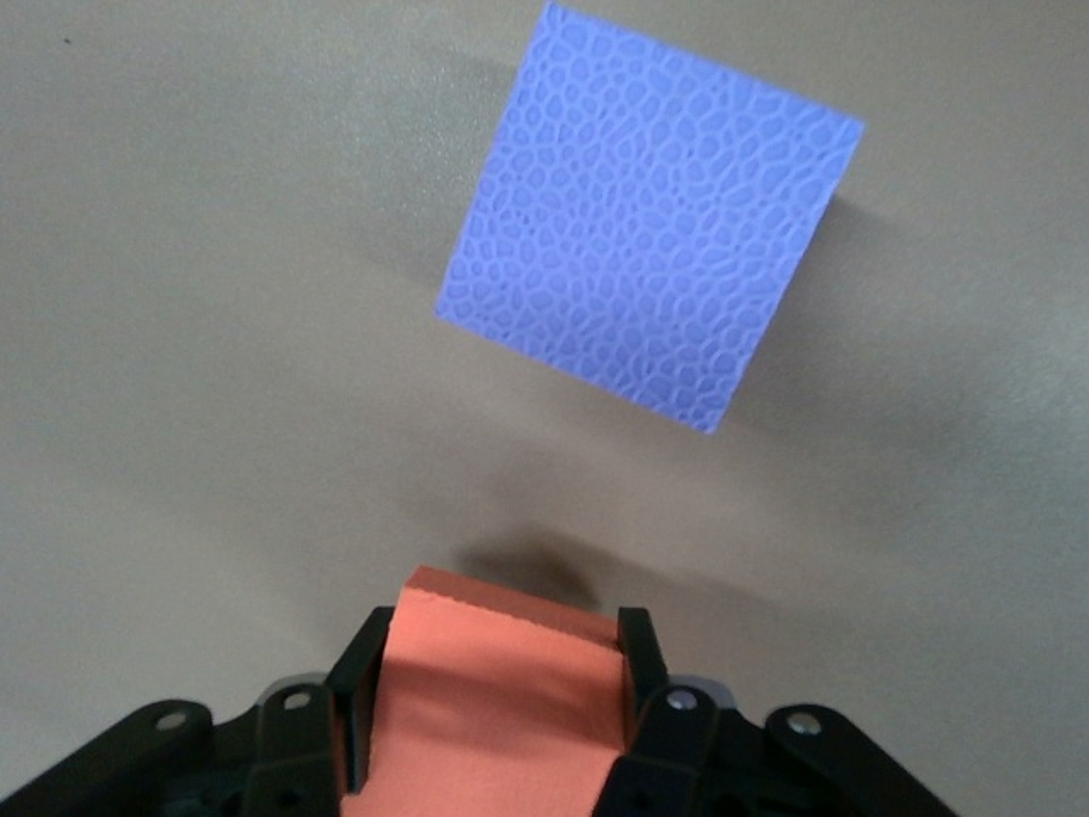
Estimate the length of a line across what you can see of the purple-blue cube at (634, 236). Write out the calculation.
Real span ≈ 5.9 cm
Opposite edges: (577, 376), (707, 60)
Apparent span = √((707 - 577)² + (376 - 60)²) = 342 px
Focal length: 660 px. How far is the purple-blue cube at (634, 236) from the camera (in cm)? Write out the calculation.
Depth = focal length × real span / apparent span = 660 × 5.9 / 342 = 11.4 cm
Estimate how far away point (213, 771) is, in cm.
10.4
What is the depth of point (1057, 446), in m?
0.167
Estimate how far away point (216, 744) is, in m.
0.109
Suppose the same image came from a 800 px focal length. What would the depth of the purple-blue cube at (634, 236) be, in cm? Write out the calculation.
Depth = focal length × real span / apparent span = 800 × 5.9 / 342 = 13.8 cm
